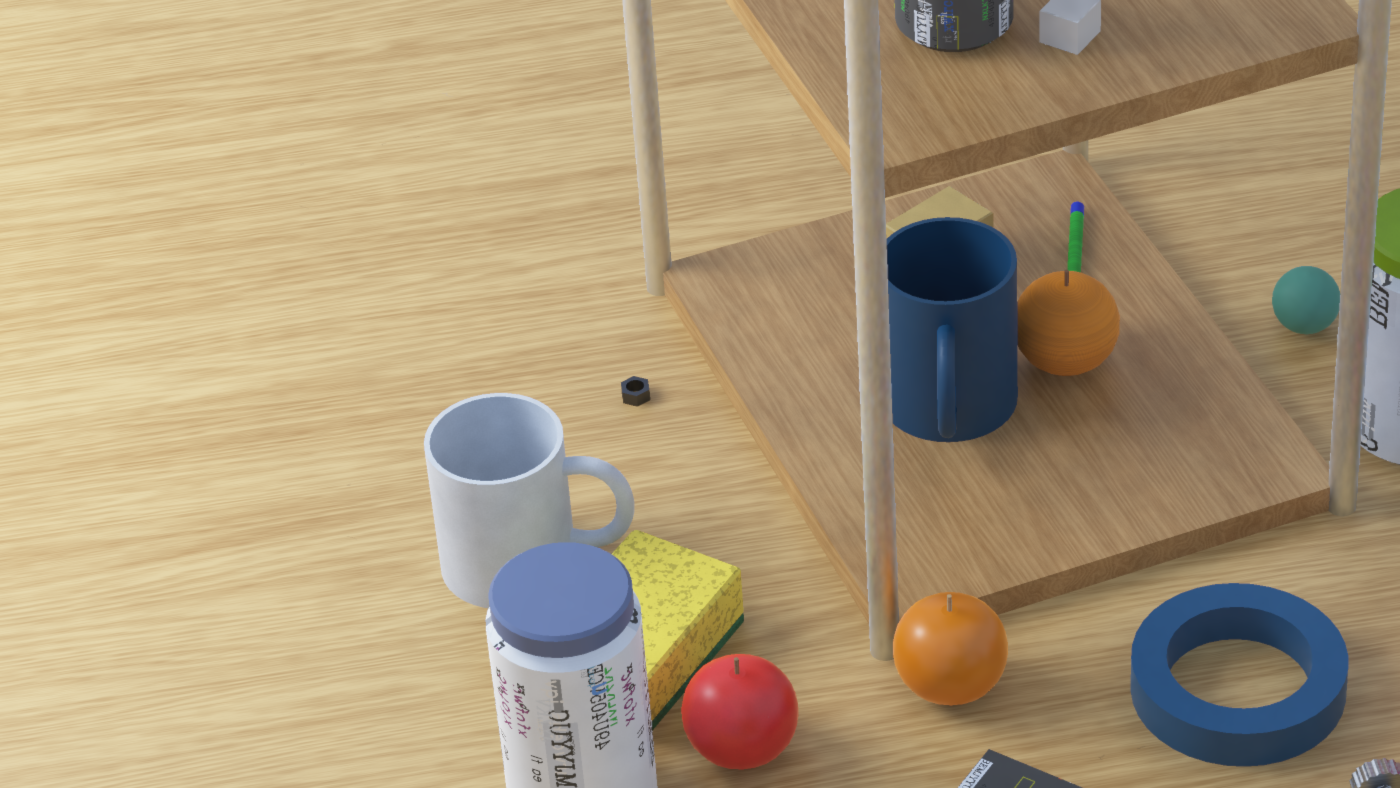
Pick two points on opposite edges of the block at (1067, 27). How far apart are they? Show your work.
Physical span ≈ 3.1 cm
Edges: (1040, 27), (1100, 27)
Span in the image = 1100 - 1040 = 60 px
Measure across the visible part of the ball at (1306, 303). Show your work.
Physical span ≈ 3.9 cm
Edges: (1306, 266), (1306, 333)
Span in the image = 333 - 266 = 67 px
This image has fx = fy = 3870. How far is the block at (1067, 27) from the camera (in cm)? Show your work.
Depth = focal length · physical span / span in the image = 3870 · 3.1 / 60 = 199.9 cm
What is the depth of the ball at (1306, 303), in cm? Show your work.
Depth = focal length · physical span / span in the image = 3870 · 3.9 / 67 = 225.3 cm
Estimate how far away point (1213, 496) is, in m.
2.136
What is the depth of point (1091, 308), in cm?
218.6
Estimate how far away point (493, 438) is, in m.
2.140
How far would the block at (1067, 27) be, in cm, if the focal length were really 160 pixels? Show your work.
Depth = focal length · physical span / span in the image = 160 · 3.1 / 60 = 8.3 cm
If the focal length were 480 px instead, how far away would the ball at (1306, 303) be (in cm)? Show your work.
Depth = focal length · physical span / span in the image = 480 · 3.9 / 67 = 27.9 cm
